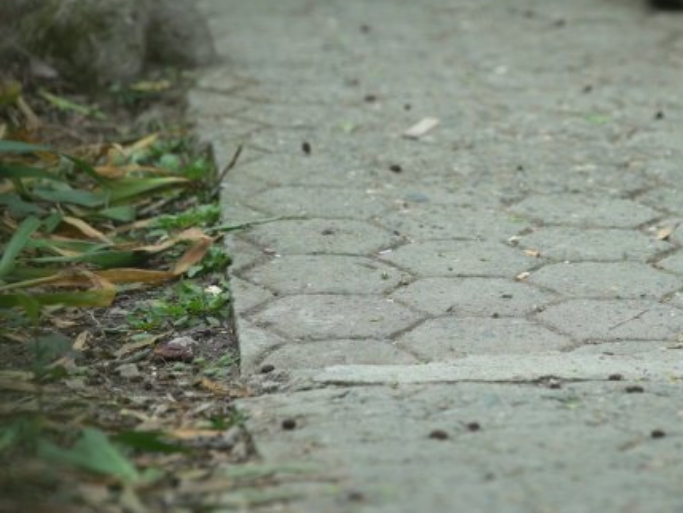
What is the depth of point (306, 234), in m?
6.566
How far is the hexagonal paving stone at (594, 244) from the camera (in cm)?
665.2
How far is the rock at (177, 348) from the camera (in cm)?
548.8
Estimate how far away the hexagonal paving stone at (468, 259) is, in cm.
641.0
